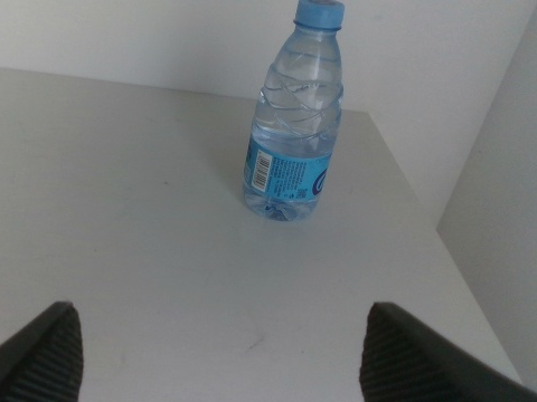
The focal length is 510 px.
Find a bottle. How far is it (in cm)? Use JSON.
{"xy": [297, 115], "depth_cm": 36.5}
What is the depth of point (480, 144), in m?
0.627
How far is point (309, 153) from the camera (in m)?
0.378
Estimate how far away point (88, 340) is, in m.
0.299
